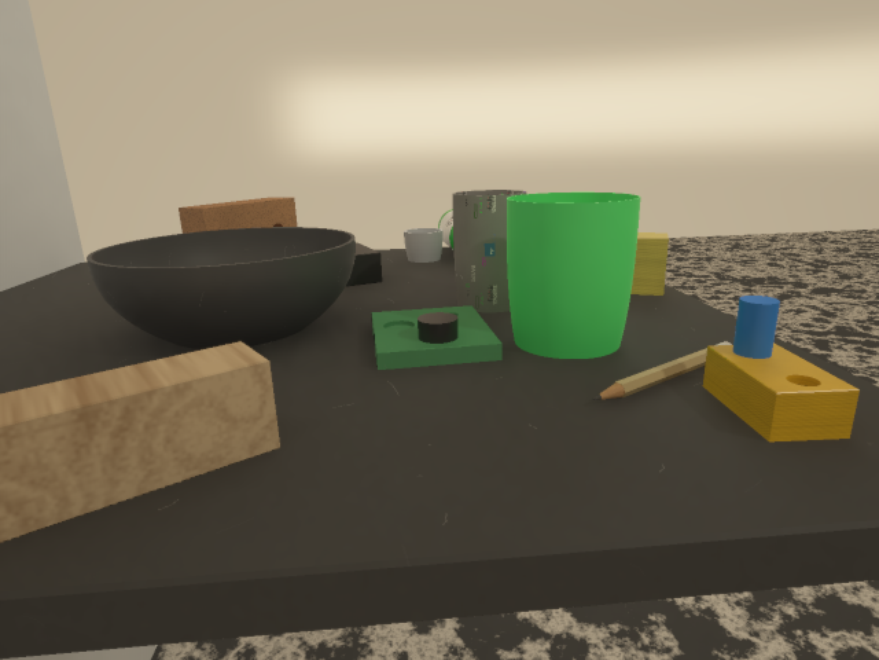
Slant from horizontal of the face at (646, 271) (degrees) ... 90 deg
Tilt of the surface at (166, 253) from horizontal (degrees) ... 80 deg
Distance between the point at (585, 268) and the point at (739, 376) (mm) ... 117 millimetres
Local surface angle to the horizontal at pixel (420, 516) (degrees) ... 0 deg
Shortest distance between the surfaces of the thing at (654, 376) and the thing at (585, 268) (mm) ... 47 millimetres
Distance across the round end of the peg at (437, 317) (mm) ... 30 millimetres
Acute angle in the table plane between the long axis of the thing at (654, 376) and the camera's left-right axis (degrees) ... 35 deg
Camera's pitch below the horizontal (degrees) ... 17 deg
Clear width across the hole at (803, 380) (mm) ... 16 millimetres
